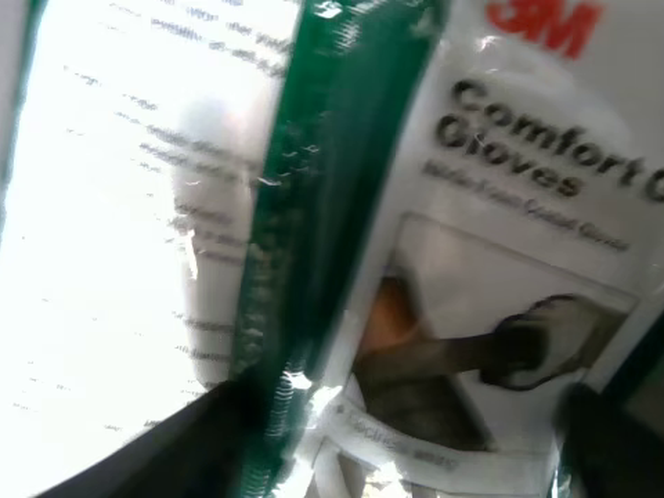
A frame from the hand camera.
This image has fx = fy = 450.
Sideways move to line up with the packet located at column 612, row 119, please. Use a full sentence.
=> The lateral offset of the packet located at column 612, row 119 from the gripper fingertips is 0.03 m to the right.
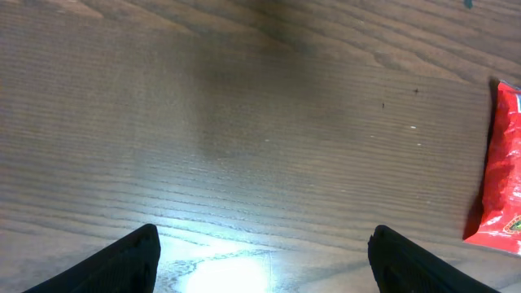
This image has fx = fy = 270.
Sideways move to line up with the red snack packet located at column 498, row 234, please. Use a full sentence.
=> The lateral offset of the red snack packet located at column 498, row 234 from the gripper fingertips is 0.24 m to the right.
